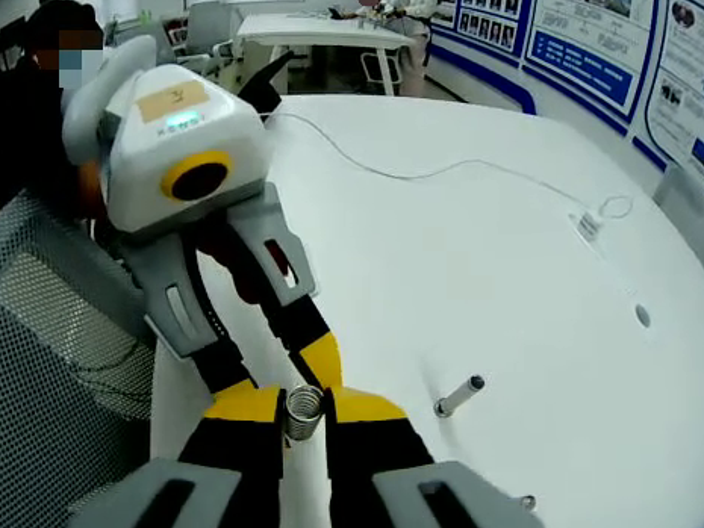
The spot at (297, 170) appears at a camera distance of 0.430 meters.
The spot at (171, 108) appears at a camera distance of 0.084 meters.
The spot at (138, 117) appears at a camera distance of 0.079 meters.
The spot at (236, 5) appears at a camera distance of 2.989 meters.
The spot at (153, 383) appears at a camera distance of 0.206 meters.
